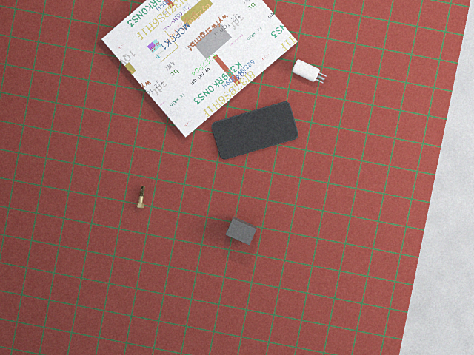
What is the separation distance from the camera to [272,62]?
2.368 m

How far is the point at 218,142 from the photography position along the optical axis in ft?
7.850

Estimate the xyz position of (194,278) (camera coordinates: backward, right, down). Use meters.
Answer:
(-2.420, -0.077, 0.182)

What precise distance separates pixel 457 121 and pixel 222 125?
3.175ft

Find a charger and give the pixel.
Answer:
[306, 71]

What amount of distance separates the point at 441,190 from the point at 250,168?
92.3 cm

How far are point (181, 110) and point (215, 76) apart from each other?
85mm

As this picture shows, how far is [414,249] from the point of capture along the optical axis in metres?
2.407

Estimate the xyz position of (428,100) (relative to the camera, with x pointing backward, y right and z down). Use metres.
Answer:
(-2.386, 0.340, -0.136)

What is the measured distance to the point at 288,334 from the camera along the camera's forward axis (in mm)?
2424

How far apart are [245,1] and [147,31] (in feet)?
0.594

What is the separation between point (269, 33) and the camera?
236.4 centimetres

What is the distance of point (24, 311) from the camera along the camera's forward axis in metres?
2.432

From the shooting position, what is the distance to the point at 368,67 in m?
2.385

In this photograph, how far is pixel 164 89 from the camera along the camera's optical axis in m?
2.376

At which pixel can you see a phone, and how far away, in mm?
[255, 130], 2390 mm
